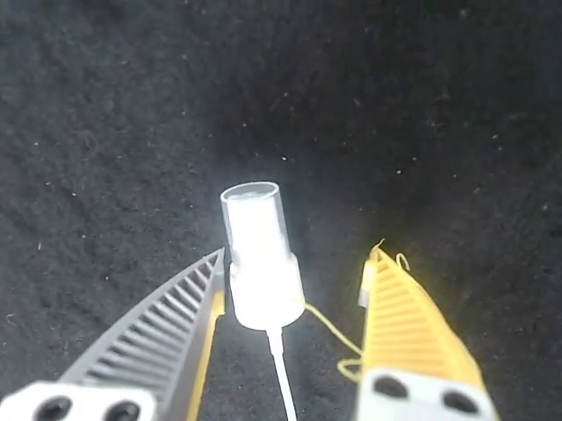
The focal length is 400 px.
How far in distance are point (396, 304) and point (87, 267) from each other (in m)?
0.112

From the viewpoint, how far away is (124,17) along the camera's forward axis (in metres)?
0.115

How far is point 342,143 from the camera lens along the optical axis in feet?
0.392

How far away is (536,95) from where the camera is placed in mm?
108

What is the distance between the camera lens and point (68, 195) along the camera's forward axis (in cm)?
14.0

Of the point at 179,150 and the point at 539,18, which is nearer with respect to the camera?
the point at 539,18

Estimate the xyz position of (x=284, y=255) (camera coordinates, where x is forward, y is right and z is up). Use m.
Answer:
(0.120, 0.004, -0.015)

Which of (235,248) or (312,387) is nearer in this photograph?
(235,248)

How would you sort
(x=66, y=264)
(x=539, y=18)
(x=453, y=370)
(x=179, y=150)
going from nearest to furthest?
1. (x=453, y=370)
2. (x=539, y=18)
3. (x=179, y=150)
4. (x=66, y=264)

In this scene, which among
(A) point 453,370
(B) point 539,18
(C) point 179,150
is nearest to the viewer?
(A) point 453,370

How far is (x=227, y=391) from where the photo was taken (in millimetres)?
165

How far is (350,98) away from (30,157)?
0.356ft

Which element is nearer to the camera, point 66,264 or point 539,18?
point 539,18

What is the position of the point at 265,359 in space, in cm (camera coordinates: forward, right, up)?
(15.6, -0.2, -5.9)

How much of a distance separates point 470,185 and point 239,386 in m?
0.116

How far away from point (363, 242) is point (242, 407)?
9.1 centimetres

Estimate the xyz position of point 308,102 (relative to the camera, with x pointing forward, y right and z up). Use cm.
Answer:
(11.6, 1.1, 3.0)

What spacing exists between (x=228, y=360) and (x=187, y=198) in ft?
0.227

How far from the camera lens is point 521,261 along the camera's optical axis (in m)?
0.127

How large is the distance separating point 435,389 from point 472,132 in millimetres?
73

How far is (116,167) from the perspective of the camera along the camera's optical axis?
133 millimetres

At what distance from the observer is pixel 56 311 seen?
0.162 meters

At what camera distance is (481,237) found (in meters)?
0.125
